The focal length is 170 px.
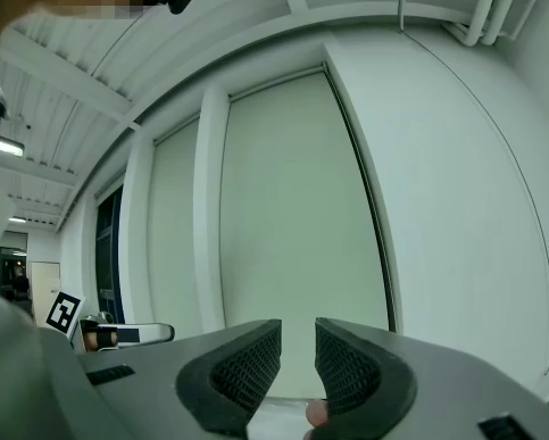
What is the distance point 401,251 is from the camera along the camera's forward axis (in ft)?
1.671

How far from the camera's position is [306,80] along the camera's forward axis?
3.533 feet

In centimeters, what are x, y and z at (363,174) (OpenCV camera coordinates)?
(41.6, -22.5, 74.5)

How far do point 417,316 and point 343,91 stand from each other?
3.747 feet

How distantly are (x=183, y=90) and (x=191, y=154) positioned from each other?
680 mm

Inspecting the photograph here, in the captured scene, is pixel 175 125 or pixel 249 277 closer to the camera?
pixel 249 277

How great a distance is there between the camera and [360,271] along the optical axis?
25.25 inches

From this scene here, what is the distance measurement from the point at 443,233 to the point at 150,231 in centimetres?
193.7

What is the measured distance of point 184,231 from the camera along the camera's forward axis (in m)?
1.153

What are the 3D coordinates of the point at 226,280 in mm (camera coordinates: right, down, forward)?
(-263, 320, 891)

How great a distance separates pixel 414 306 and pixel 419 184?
465mm

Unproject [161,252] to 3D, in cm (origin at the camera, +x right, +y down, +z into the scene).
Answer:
(-89.4, 24.3, 124.8)

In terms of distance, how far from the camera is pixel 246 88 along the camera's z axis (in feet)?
4.047

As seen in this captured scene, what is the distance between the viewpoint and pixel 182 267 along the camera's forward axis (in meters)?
1.113

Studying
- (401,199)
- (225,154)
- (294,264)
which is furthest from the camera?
(225,154)

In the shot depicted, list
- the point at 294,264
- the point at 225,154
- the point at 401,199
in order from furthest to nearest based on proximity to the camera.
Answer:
the point at 225,154, the point at 294,264, the point at 401,199

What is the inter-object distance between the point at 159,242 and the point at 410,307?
1.645 metres

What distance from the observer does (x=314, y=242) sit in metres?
0.756

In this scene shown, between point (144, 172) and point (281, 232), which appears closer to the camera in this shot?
point (281, 232)

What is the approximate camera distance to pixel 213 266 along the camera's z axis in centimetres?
80.5

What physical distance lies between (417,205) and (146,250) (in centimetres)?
189.6

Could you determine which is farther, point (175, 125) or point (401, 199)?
point (175, 125)

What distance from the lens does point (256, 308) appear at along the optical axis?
78.7 cm
